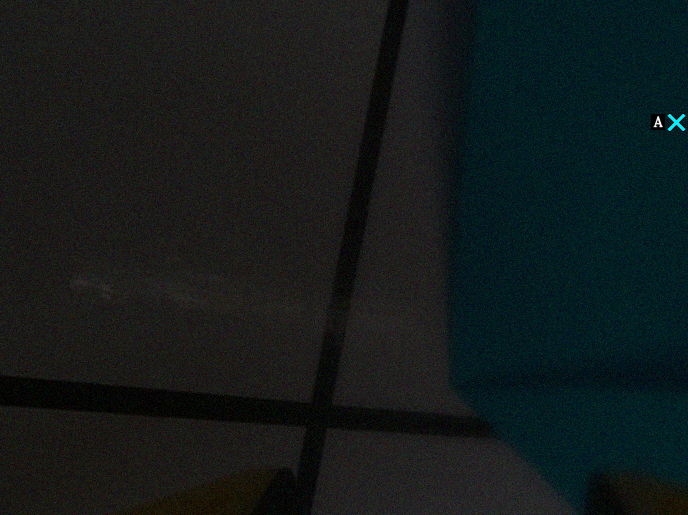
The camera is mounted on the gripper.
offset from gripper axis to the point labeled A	Right 4.8 centimetres and up 2.7 centimetres.
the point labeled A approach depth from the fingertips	7.5 centimetres.
